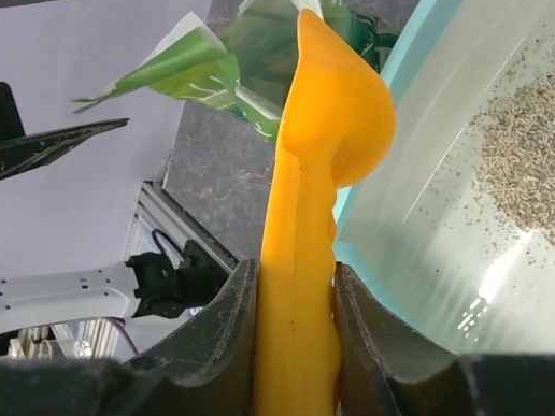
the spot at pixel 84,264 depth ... 0.966 meters.
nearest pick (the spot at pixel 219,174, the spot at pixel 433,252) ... The spot at pixel 433,252.
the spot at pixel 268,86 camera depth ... 0.358 meters.
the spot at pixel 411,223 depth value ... 0.486 meters.
